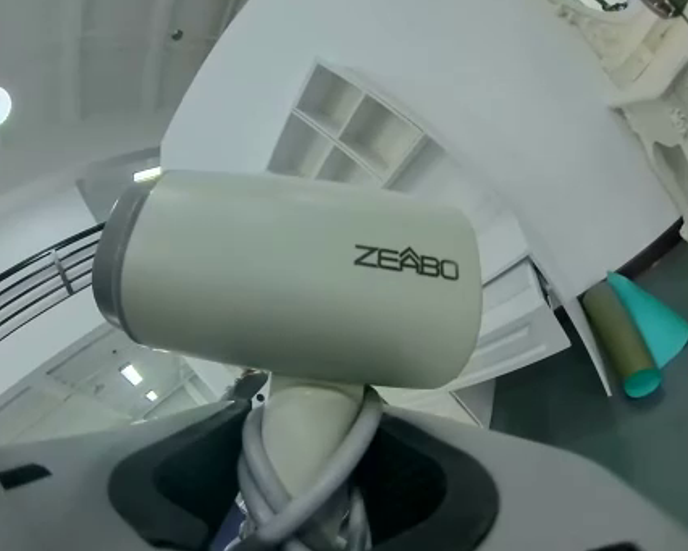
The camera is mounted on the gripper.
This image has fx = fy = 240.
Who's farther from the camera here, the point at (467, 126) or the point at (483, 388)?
the point at (483, 388)
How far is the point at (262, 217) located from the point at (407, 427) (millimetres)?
approx. 89 millimetres
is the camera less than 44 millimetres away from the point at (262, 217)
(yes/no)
no
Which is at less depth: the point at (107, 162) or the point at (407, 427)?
the point at (407, 427)
